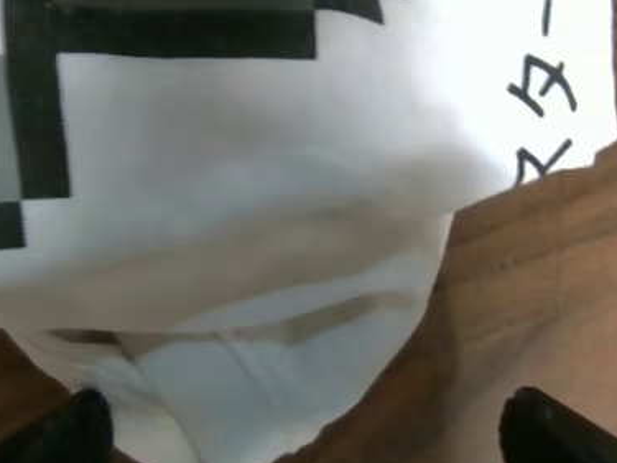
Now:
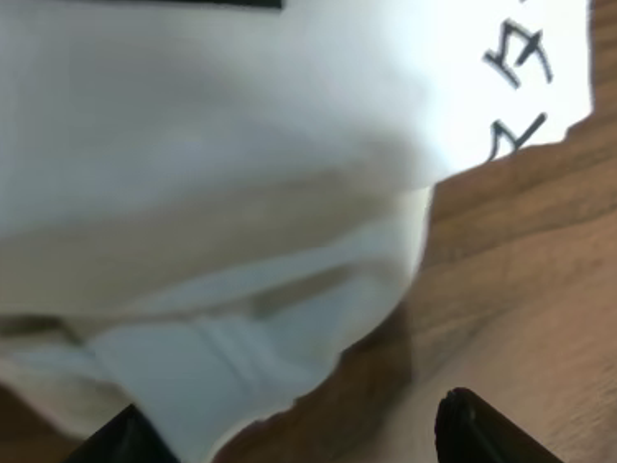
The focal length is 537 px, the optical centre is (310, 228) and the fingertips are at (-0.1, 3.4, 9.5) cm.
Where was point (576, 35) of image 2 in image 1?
[601, 65]
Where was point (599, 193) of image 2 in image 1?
out of view
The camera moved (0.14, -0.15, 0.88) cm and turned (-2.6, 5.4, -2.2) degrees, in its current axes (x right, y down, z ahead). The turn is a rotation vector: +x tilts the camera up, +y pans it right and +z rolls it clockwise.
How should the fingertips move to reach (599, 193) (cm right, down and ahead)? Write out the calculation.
In image 1: out of view, so can't triangulate
Estimated depth ≈ 11.8 cm
Right of the camera = (x − centre x) × depth ÷ focal length = (599 − 310) × 11.8 ÷ 537 = 6.4 cm
Down from the camera = (y − centre y) × depth ÷ focal length = (193 − 228) × 11.8 ÷ 537 = -0.8 cm
Offset = (right, down, depth) − fingertips = (6.4, -0.8, 11.8) − (-0.1, 3.4, 9.5) = (6.5, -4.2, 2.3) cm
Between the fingers? no
